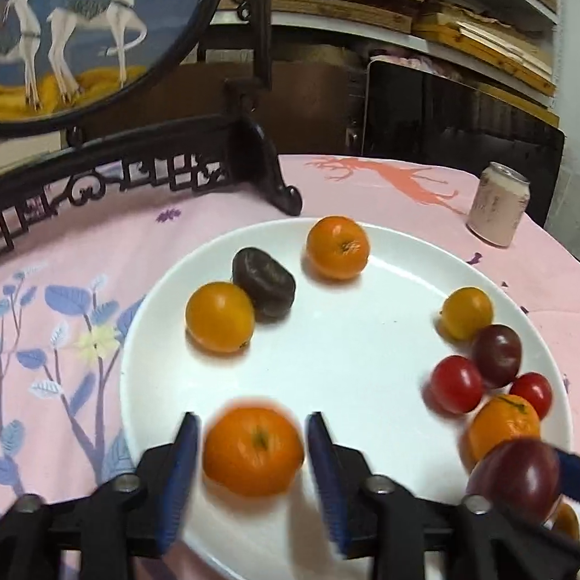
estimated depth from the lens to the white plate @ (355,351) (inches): 7.7
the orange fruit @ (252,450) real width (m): 0.038
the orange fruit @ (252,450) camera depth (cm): 11.9
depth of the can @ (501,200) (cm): 27.4
